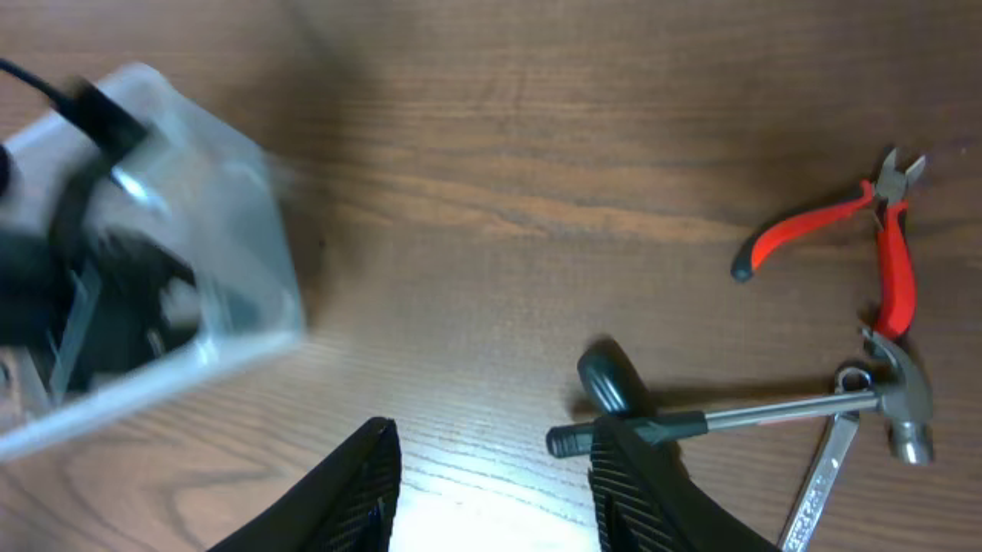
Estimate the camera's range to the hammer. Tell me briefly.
Maybe 9 in.
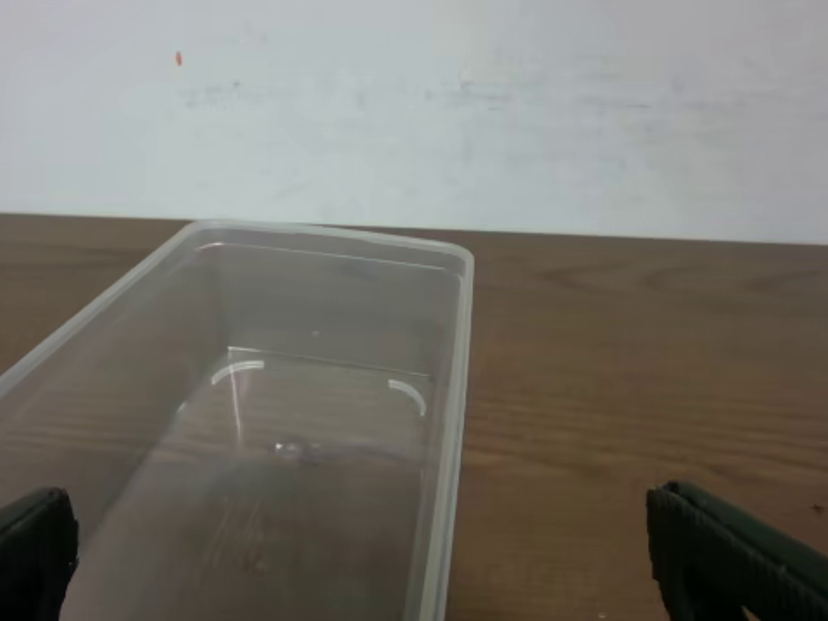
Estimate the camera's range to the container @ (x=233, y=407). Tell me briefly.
Maybe 14 in.
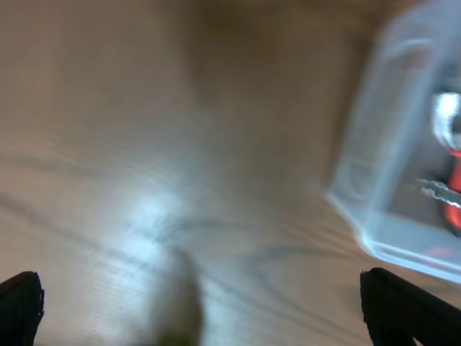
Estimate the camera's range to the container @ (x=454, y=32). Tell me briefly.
Maybe 10 in.
